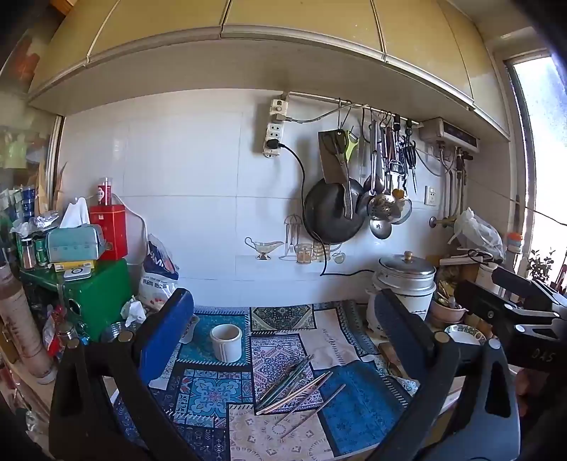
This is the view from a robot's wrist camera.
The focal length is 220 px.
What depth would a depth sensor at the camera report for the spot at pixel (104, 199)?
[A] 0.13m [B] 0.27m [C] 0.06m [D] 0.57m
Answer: D
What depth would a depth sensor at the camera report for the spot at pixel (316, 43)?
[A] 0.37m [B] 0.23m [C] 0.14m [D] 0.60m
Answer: A
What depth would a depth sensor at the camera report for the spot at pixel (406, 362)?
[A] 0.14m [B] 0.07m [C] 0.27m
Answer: B
